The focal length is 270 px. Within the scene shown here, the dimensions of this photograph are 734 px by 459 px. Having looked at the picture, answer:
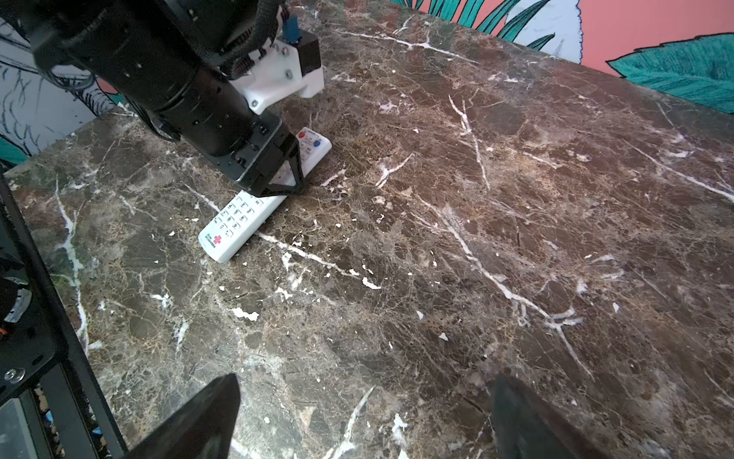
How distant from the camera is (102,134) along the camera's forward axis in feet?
1.45

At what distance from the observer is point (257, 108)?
9.32 inches

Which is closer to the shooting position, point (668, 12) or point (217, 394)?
point (217, 394)

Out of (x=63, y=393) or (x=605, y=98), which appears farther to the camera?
(x=605, y=98)

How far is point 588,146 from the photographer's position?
348 mm

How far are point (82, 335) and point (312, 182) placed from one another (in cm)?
29.6

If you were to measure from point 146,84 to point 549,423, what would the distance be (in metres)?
0.24

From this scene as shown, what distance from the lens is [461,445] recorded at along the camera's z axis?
212 millimetres

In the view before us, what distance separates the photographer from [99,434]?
235 millimetres

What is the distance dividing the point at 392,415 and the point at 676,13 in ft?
1.91

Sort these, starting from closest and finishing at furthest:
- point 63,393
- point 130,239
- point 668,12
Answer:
point 63,393
point 130,239
point 668,12

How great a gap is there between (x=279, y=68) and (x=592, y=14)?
1.578 ft

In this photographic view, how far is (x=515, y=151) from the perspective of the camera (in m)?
0.35

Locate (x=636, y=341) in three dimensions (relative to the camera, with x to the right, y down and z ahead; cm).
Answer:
(24.0, 9.4, 23.8)

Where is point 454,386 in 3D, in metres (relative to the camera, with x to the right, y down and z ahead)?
(0.077, 0.130, 0.232)

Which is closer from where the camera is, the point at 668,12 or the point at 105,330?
the point at 105,330

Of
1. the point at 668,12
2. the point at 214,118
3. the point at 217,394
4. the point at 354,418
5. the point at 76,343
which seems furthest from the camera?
the point at 668,12

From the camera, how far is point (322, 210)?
333mm

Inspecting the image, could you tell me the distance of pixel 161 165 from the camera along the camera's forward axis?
39.4 cm

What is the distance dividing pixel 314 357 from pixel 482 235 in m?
0.21

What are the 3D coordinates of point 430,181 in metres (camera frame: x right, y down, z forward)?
(0.080, -0.055, 0.340)

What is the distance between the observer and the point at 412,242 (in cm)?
30.2

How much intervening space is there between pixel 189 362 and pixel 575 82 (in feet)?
1.98
